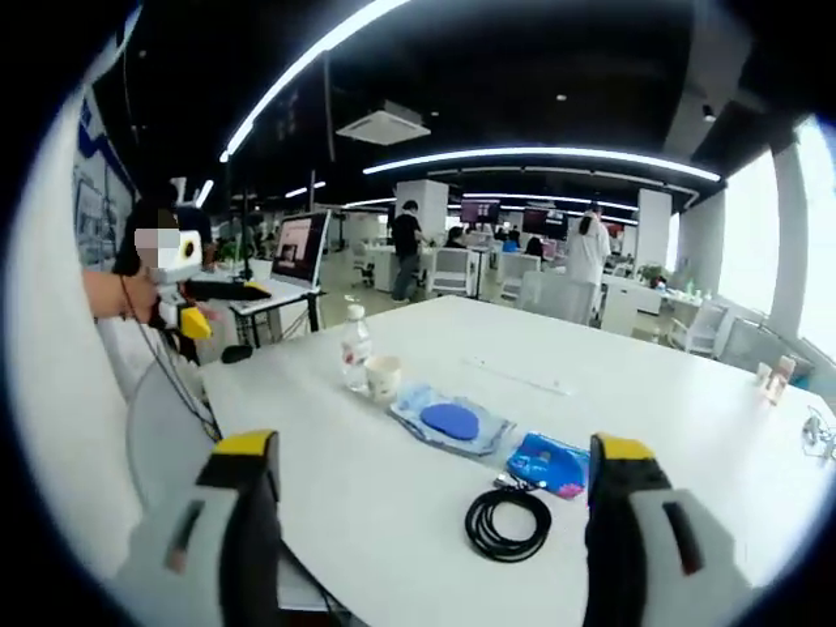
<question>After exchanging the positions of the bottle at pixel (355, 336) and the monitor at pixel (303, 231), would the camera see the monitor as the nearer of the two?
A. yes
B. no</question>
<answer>A</answer>
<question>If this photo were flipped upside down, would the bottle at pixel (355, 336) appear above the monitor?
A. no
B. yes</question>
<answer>B</answer>
